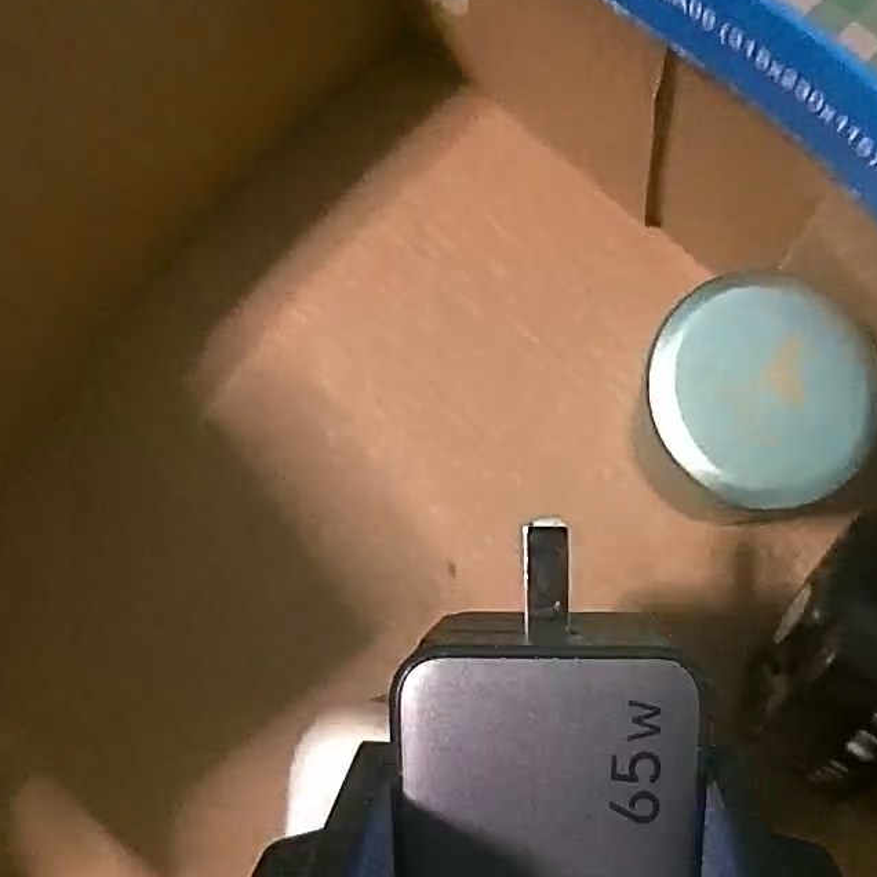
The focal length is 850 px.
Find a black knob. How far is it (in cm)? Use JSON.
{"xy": [868, 651], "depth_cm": 14.6}
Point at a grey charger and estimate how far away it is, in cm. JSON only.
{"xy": [550, 865], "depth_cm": 10.7}
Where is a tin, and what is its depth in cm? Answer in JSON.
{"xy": [764, 389], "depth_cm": 14.1}
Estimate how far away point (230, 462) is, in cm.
21.0
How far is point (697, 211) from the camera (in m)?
0.176
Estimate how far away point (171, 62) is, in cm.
15.2
